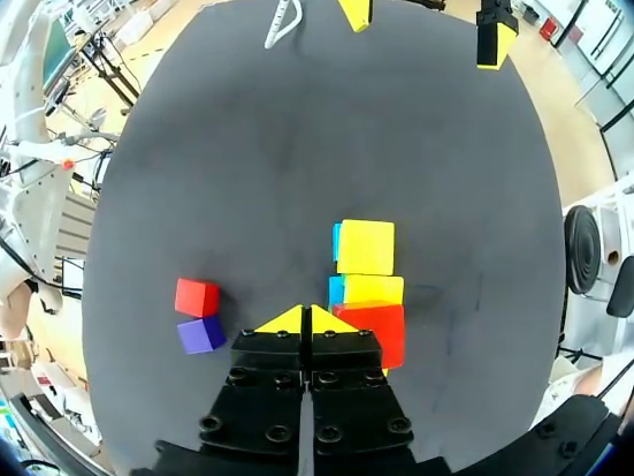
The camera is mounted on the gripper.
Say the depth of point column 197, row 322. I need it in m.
The camera is 0.185m from point column 197, row 322.
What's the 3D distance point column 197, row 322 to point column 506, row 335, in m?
Somewhere around 0.323m.
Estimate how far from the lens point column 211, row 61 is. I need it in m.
Around 0.271m.
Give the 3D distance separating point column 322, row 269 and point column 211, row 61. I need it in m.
Roughly 0.340m.
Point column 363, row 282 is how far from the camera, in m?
It's roughly 0.131m from the lens.
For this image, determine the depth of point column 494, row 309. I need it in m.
Point column 494, row 309 sits about 0.206m away.
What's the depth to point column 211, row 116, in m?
About 0.252m.
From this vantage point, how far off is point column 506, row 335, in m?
0.200m, roughly.
